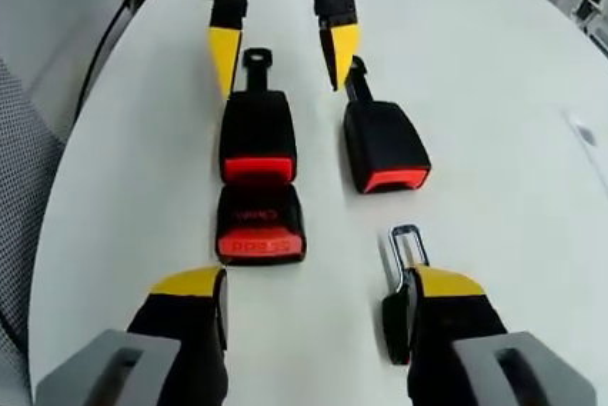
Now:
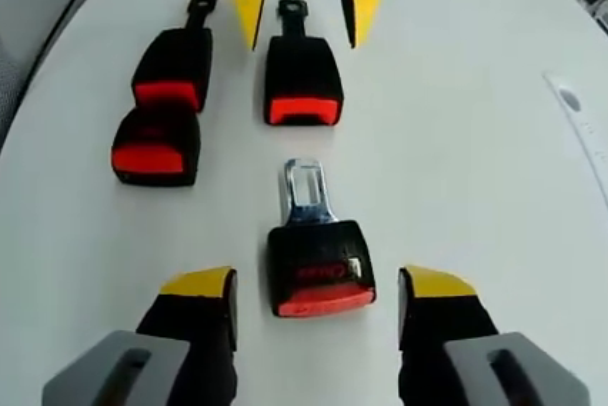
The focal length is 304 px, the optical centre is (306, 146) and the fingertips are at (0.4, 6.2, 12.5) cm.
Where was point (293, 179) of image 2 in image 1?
[399, 245]
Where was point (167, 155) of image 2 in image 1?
[284, 237]
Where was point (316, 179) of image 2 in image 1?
[413, 243]
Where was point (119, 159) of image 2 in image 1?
[225, 245]
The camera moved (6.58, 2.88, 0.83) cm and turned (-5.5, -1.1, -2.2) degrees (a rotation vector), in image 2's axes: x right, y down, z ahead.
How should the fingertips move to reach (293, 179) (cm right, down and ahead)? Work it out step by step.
Match in image 1: (399, 245)
Lens distortion: small
Without the rotation = (399, 245) rotated by (5.5, 1.1, 2.2) degrees = (400, 218)
Disparity in x = 400 - 293 = 107 px
Pixels from centre = 400 - 306 = 94 px
Depth = (focal length * move right - pixels from centre * move ahead) / disparity = (304 * 6.58 - 94 * 0.83) / 107 = (2000.32 - 78.02) / 107 = 1922.3 / 107 = 18.0 cm
Right of the camera = (x - centre x) * depth / focal length = (293 - 306) * 18.0 / 304 = -0.8 cm
Down from the camera = (y - centre y) * depth / focal length = (179 - 146) * 18.0 / 304 = 2.0 cm
From the fingertips = (right, down, depth) - fingertips = (-0.8, 2.0, 18.0) - (0.4, 6.2, 12.5) = (-1.2, -4.2, 5.5) cm
Between the fingers? no
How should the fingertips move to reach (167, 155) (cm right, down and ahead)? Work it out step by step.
Match in image 1: (284, 237)
Lens distortion: too large to triangulate
Depth by eye: about 15.5 cm
Right of the camera: about -7.6 cm
Down from the camera: about 0.5 cm
From the fingertips = (right, down, depth) - fingertips = (-7.6, 0.5, 15.5) - (0.4, 6.2, 12.5) = (-8.0, -5.7, 3.0) cm
Between the fingers? no
